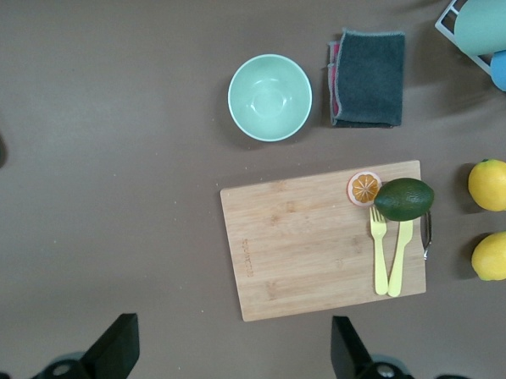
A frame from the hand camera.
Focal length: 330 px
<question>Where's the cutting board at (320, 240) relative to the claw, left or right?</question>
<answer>Right</answer>
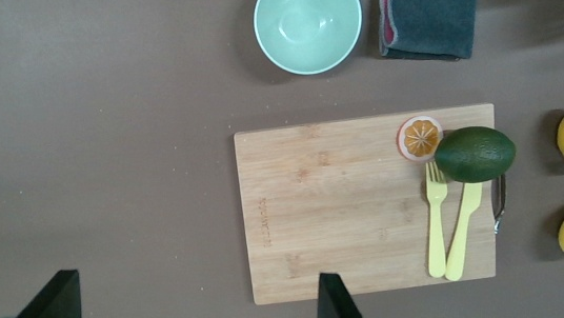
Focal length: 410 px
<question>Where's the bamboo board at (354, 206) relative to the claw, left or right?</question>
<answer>Right</answer>
